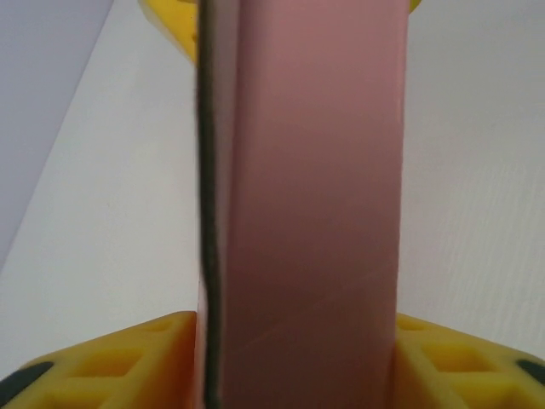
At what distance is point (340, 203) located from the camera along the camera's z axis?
0.217 ft

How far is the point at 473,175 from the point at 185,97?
0.939ft

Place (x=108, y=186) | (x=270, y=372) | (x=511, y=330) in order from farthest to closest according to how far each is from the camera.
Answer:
(x=108, y=186)
(x=511, y=330)
(x=270, y=372)

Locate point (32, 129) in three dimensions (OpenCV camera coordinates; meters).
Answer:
(-0.366, -0.116, 0.510)

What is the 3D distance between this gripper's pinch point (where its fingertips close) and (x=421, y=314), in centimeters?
12.8

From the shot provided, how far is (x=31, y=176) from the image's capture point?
52.2cm

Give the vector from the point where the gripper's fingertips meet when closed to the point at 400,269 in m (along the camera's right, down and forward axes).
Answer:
(0.076, 0.004, 0.106)

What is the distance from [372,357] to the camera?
6.8 centimetres

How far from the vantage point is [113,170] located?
0.398 meters

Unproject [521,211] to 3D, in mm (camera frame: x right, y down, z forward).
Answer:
(132, 4, 173)

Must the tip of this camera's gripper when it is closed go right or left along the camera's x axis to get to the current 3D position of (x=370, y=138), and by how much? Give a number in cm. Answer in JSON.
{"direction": "right", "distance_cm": 1.9}

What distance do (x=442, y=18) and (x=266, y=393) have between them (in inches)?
10.25

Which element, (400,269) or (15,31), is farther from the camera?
(15,31)

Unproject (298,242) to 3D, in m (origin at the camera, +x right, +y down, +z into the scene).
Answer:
(0.005, 0.007, 0.064)

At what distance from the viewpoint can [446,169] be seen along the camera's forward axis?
19.9cm

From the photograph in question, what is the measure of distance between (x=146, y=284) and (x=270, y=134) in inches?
11.35

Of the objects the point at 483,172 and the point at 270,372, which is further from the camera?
the point at 483,172

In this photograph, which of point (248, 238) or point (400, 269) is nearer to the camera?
point (248, 238)

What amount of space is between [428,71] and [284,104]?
20.0 centimetres

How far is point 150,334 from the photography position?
7.6 centimetres

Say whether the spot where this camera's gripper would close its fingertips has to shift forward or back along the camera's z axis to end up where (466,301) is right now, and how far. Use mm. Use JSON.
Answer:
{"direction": "forward", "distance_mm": 83}

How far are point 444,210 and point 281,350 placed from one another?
0.546 feet

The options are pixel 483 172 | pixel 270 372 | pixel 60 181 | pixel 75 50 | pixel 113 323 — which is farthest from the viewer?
pixel 75 50

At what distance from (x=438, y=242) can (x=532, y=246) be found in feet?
0.142

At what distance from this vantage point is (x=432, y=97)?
21.6 cm

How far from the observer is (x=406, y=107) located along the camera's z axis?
22.4 centimetres

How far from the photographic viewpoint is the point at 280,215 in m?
0.064
